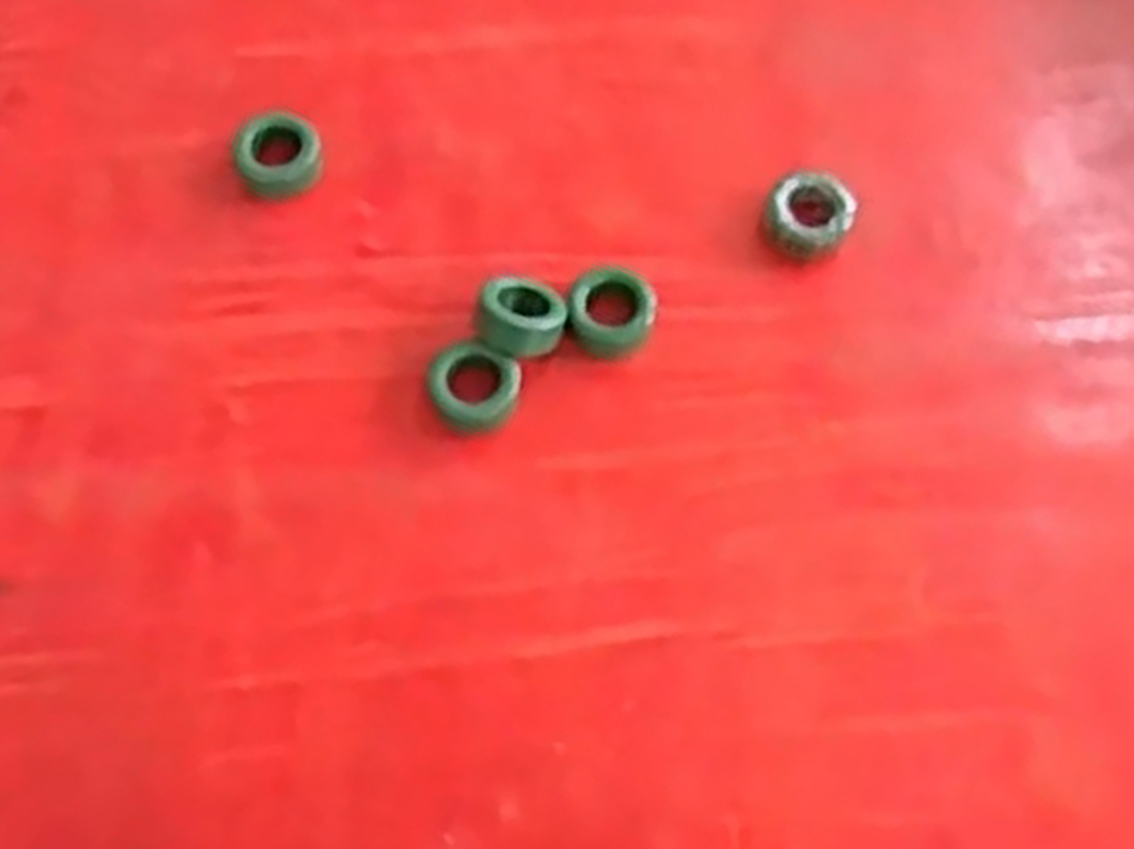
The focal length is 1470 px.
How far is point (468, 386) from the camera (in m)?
0.496
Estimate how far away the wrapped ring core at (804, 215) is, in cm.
53.7
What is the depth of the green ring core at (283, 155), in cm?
53.8
